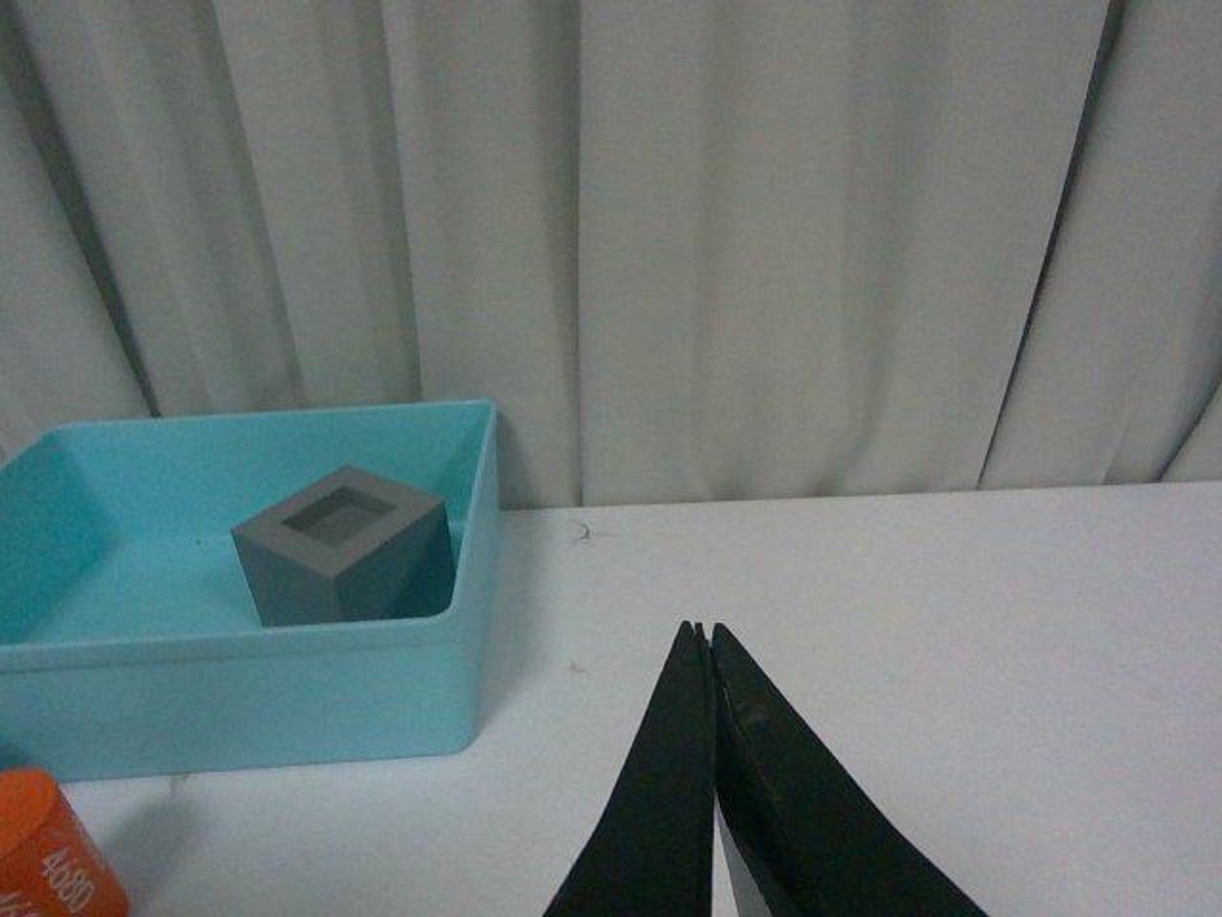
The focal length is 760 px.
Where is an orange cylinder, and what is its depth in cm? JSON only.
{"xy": [52, 870], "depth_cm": 29.5}
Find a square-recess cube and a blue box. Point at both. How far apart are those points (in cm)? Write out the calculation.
Square-recess cube: at (354, 549), depth ≈ 43.0 cm
Blue box: at (142, 667), depth ≈ 35.3 cm
Difference across the image ≈ 8.8 cm
Depth difference = 43.0 − 35.3 = 7.7 cm
Total distance = √(difference across the image² + depth difference²) = √(8.8² + 7.7²) = 11.7 cm
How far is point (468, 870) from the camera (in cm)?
35.5
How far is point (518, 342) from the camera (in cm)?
53.4
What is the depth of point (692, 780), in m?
0.070
